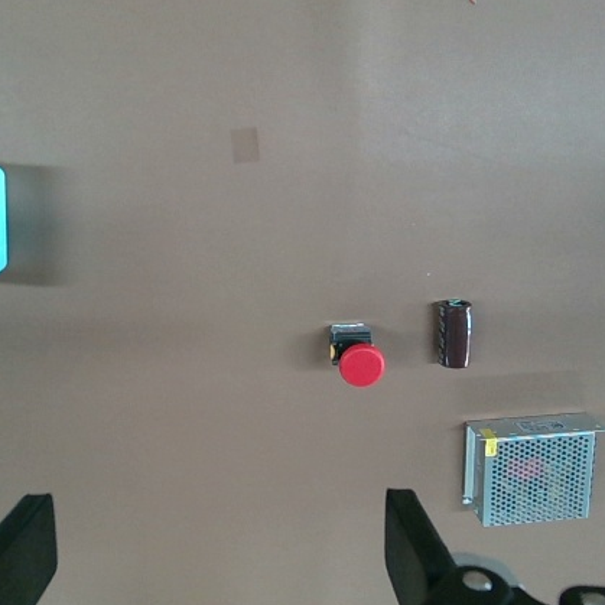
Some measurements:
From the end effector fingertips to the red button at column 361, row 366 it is 33.1 centimetres.
